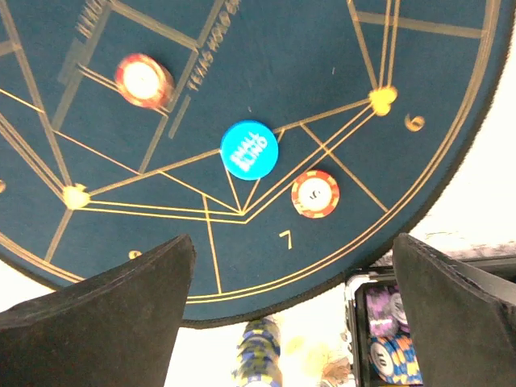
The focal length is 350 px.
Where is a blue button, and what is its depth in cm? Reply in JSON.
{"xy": [249, 147], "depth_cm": 30.3}
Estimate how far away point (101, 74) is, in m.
0.31
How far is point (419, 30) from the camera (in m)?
0.29
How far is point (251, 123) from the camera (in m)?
0.30
